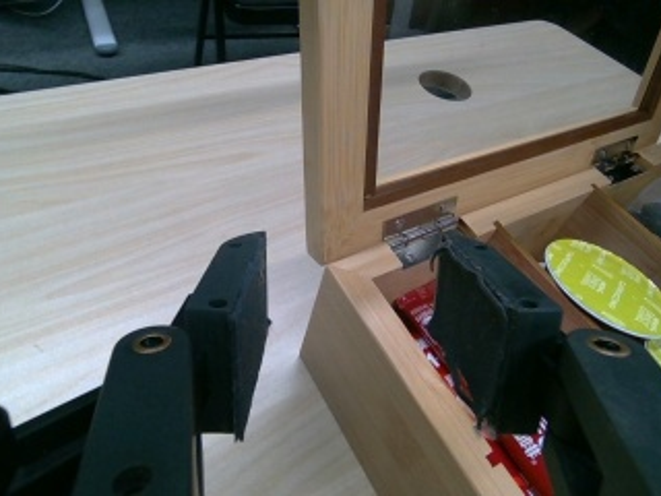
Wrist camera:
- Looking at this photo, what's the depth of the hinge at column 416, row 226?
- 18.3 cm
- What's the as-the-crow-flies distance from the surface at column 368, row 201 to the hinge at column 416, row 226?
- 2.9 cm
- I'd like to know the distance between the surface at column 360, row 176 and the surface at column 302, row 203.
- 13.3 cm
